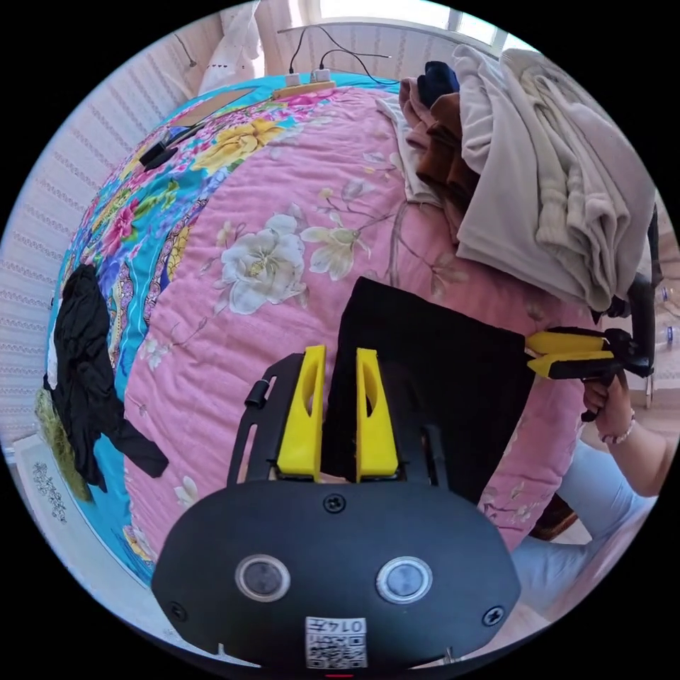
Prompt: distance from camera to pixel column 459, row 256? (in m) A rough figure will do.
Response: 0.23

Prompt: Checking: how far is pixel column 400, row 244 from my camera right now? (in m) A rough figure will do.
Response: 0.23

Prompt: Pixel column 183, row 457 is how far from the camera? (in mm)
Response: 210

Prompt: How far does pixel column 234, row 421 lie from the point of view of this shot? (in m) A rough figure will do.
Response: 0.21

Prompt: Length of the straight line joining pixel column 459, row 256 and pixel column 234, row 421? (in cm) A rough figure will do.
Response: 36

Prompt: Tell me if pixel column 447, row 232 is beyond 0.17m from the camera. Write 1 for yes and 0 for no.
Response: 1

